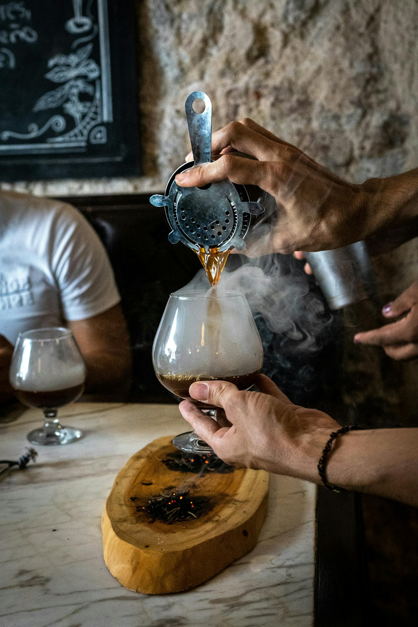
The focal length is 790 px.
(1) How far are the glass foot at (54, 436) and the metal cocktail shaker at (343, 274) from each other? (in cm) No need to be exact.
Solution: 39 centimeters
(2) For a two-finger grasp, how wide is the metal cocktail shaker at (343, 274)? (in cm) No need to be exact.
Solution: 10 centimeters
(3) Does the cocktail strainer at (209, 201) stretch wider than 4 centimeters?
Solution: yes
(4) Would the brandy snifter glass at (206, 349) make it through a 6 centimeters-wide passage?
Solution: no
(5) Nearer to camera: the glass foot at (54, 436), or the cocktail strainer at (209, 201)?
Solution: the cocktail strainer
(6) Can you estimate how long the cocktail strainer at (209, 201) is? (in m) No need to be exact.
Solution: 0.14 meters
